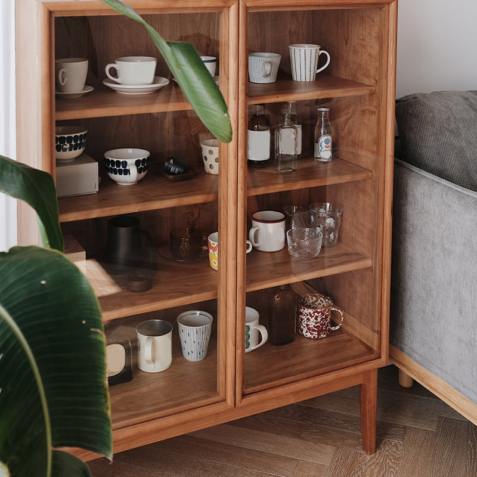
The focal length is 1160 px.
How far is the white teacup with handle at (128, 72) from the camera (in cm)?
286.5
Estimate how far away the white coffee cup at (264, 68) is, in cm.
299.5
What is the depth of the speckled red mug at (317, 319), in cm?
331.2
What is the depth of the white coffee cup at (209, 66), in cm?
291.3
